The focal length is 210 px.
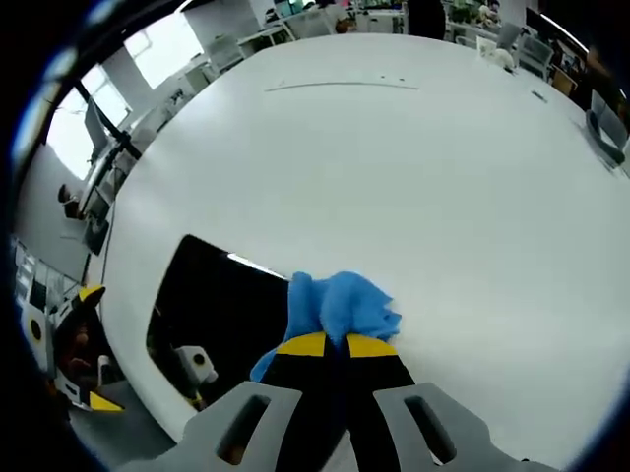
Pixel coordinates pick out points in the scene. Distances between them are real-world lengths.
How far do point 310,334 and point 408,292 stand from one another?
7.5 cm

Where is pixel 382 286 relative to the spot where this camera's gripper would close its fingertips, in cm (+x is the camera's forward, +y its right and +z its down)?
(1.4, 2.8, -2.2)

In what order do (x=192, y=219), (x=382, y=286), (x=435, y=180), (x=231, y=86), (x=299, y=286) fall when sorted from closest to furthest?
1. (x=299, y=286)
2. (x=382, y=286)
3. (x=435, y=180)
4. (x=192, y=219)
5. (x=231, y=86)

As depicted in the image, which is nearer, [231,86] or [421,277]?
[421,277]

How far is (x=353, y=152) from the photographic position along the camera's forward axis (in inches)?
7.89

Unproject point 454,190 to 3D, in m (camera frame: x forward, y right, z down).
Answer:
(0.161, 0.116, -0.045)

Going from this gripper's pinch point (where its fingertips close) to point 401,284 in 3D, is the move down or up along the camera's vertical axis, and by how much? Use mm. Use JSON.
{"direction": "up", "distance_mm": 23}

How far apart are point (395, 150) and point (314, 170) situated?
86 millimetres

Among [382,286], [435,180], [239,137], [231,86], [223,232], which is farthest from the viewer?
[231,86]

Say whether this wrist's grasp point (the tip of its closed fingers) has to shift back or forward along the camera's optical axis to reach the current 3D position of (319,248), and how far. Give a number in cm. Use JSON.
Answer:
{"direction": "forward", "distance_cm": 3.6}

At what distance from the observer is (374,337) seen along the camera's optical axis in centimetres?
10.8

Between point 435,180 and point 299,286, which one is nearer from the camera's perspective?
point 299,286

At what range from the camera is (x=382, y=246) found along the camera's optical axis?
0.505ft

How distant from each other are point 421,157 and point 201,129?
41.4 centimetres

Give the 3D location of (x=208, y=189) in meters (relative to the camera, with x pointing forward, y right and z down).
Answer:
(0.229, -0.153, -0.065)

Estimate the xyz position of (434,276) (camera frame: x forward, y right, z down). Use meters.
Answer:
(0.136, 0.078, 0.027)

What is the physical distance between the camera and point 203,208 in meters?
0.215

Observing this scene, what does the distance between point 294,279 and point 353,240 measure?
0.194ft

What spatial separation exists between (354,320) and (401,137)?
193mm

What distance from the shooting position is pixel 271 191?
200 mm

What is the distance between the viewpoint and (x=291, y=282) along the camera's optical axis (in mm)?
126

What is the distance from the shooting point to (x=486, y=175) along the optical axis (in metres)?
0.159

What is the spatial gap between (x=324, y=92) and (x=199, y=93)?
2.052 ft

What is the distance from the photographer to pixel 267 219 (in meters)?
0.186

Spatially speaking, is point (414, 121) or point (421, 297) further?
point (414, 121)

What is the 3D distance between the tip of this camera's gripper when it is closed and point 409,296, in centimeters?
5.0

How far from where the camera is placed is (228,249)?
0.182m
